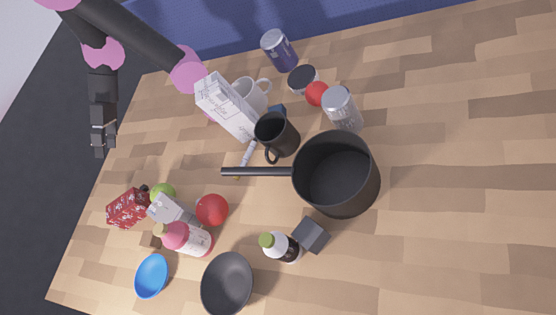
**Question:** What is the distance between the camera and the can at <342, 109>?
**Answer:** ~67.1 cm

**Question:** How far is the pot at <328, 173> from where the picture was taken?
**Answer:** ~74.6 cm

**Question:** Is the surface at <322, 133> located more distant from the camera compared to the cube at <150, 240>?
**Answer:** Nope

**Question:** how far apart the cube at <150, 240> and the bowl at <151, 276>
**Answer:** ~9.3 cm

**Question:** Could you tell me how far apart the pot at <328, 173> and the can at <342, 109> really are?
**Answer:** ~15.8 cm

**Question:** Can you tell if the bowl at <151, 276> is closer to the camera than the surface at <264, 250>?
**Answer:** Nope

**Question:** What's the depth of the surface at <484, 236> in this frame?
**Answer:** ~55.3 cm

